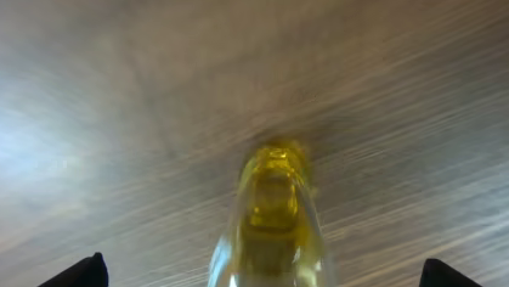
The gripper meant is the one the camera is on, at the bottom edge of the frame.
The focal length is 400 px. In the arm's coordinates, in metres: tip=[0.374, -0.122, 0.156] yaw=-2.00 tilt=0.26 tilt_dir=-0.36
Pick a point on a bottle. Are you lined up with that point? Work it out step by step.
Bottle: pixel (267, 269)
Spot straight below the gripper: (267, 142)
Error right in the image ≈ 0.001 m
Error up in the image ≈ -0.052 m
Image right, in the arm's axes = (cos(yaw), sin(yaw)) = (cos(-2.00), sin(-2.00)) = (-0.416, -0.909)
Image up, in the arm's axes = (-sin(yaw), cos(yaw)) = (0.909, -0.416)
Move = error right × image right + error up × image up = 0.001 × (-0.416, -0.909) + (-0.052) × (0.909, -0.416) = (-0.048, 0.021) m
New position = tip + move = (0.374, -0.122) + (-0.048, 0.021) = (0.326, -0.101) m
Length of the move = √((-0.048)² + 0.021²) = 0.052 m
Lined up (within 0.02 m)? 0.052 ≥ 0.02, so no
